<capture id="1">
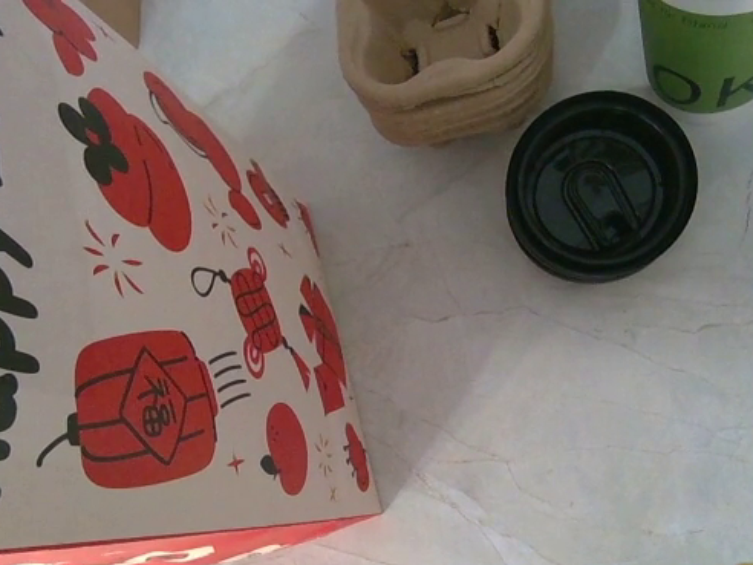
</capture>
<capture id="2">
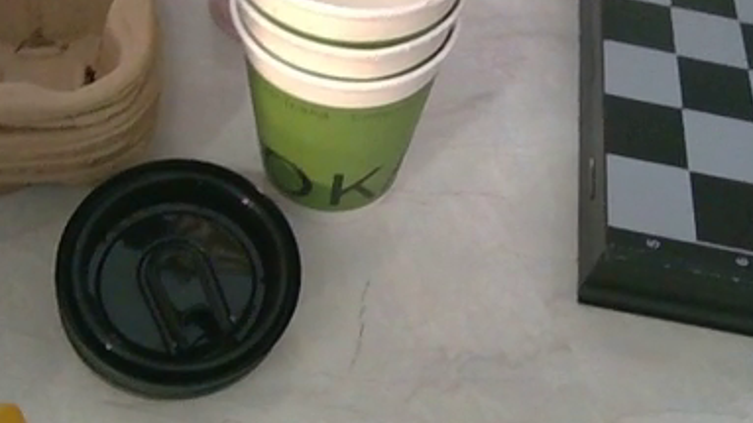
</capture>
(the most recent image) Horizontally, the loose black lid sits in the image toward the left.
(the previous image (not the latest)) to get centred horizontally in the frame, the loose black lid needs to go left.
